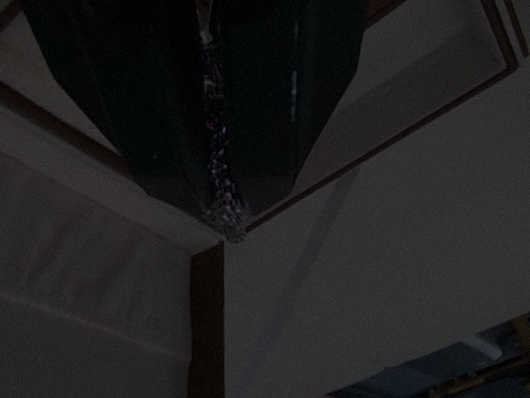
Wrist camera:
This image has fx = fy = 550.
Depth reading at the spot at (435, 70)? 25.0 centimetres or so.
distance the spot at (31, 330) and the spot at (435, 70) Roughly 20.3 centimetres in a straight line.
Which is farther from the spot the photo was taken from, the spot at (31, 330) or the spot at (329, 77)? The spot at (31, 330), it's more distant.
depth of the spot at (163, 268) Approximately 27.0 centimetres.
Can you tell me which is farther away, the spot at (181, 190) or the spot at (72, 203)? It would be the spot at (72, 203).
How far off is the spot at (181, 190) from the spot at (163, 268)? The distance is about 19.2 centimetres.
